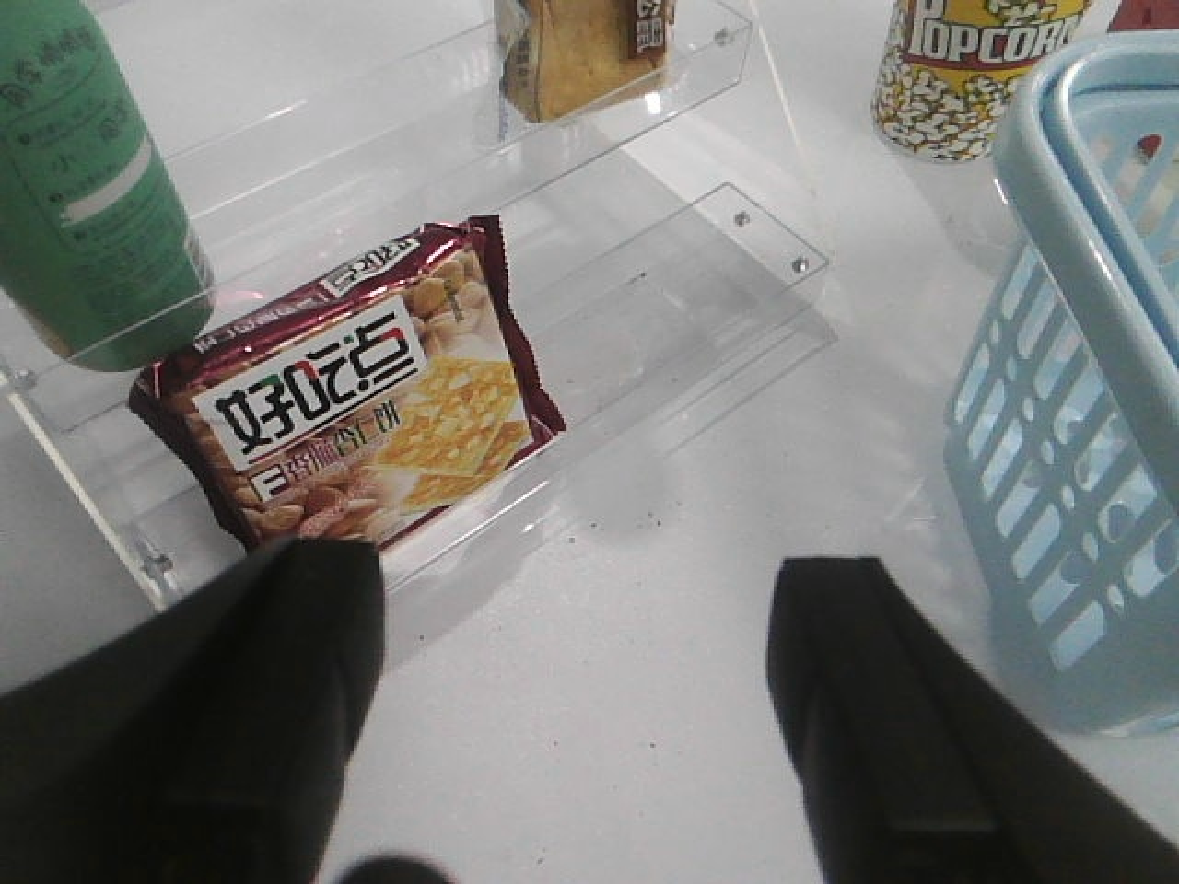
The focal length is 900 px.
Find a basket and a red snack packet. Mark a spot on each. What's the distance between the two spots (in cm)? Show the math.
Basket: at (1062, 446), depth ≈ 32.3 cm
Red snack packet: at (358, 404), depth ≈ 34.0 cm
Offset across the image ≈ 25.5 cm
Depth offset = 34.0 - 32.3 = 1.7 cm
Straight-line distance = √(offset across the image² + depth offset²) = √(25.5² + 1.7²) = 25.6 cm
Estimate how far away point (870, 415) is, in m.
0.454
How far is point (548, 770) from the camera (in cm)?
35.4
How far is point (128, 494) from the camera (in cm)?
41.7
